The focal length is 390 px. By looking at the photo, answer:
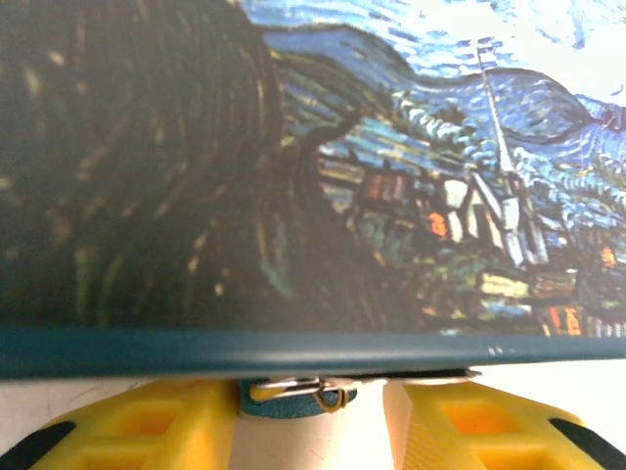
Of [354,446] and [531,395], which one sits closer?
[354,446]

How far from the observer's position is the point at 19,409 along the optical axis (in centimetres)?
7.7

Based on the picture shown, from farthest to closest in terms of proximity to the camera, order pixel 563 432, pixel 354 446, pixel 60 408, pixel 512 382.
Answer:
pixel 512 382 → pixel 354 446 → pixel 60 408 → pixel 563 432

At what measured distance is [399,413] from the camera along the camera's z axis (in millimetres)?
80

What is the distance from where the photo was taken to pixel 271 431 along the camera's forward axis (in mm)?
99

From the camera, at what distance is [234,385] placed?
0.283ft

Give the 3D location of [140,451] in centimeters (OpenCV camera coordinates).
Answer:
(-2.5, 3.2, 5.7)

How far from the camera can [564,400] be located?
0.507ft

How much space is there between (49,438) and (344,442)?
74mm

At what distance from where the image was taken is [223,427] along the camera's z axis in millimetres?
79

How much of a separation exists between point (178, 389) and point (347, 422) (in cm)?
5.6

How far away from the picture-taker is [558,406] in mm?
152

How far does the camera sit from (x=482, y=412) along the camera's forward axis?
0.070m

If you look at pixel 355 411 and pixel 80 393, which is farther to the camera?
pixel 355 411

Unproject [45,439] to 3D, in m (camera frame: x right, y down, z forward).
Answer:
(-0.040, 0.031, 0.059)
